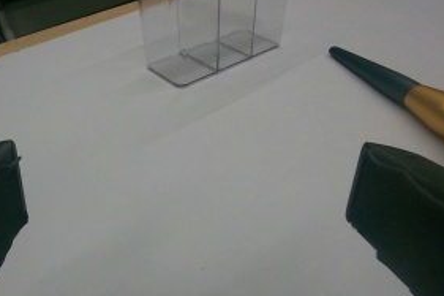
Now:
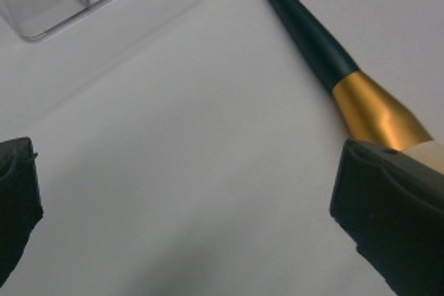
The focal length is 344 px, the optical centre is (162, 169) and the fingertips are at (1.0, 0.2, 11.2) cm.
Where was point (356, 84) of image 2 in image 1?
[420, 91]
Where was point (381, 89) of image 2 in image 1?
[441, 90]
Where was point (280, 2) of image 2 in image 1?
[351, 62]
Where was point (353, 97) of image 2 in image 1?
[419, 98]
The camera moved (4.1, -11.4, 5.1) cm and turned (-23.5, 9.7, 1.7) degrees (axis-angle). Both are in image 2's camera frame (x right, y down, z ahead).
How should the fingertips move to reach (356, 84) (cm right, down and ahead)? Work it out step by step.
Same point in image 1: (420, 91)
Lens distortion: small
With the camera's turn undone = (420, 91) rotated by (23.5, -9.7, -1.7) degrees = (373, -71)
Shift in y = -71 - 84 = -155 px
Pixels from centre = -71 - 169 = -240 px
Depth = (focal length * move down - pixels from centre * move ahead) / shift = (344 * (-11.4) - (-240) * 5.1) / (-155) = (-3921.6 - (-1224)) / (-155) = -2697.6 / (-155) = 17.4 cm
Right of the camera = (x - centre x) * depth / focal length = (356 - 162) * 17.4 / 344 = 9.8 cm
Down from the camera = (y - centre y) * depth / focal length = (84 - 169) * 17.4 / 344 = -4.3 cm
From the fingertips = (right, down, depth) - fingertips = (9.8, -4.3, 17.4) - (1.0, 0.2, 11.2) = (8.8, -4.5, 6.2) cm
Is that point where the fingertips would close? no
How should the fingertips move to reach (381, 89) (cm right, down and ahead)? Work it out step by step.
Same point in image 1: (441, 90)
Lens distortion: small
With the camera's turn undone = (441, 90) rotated by (23.5, -9.7, -1.7) degrees = (393, -71)
Shift in y = -71 - 89 = -160 px
Pixels from centre = -71 - 169 = -240 px
Depth = (focal length * move down - pixels from centre * move ahead) / shift = (344 * (-11.4) - (-240) * 5.1) / (-160) = (-3921.6 - (-1224)) / (-160) = -2697.6 / (-160) = 16.9 cm
Right of the camera = (x - centre x) * depth / focal length = (381 - 162) * 16.9 / 344 = 10.8 cm
Down from the camera = (y - centre y) * depth / focal length = (89 - 169) * 16.9 / 344 = -3.9 cm
From the fingertips = (right, down, depth) - fingertips = (10.8, -3.9, 16.9) - (1.0, 0.2, 11.2) = (9.8, -4.1, 5.7) cm
Is that point where the fingertips would close? no
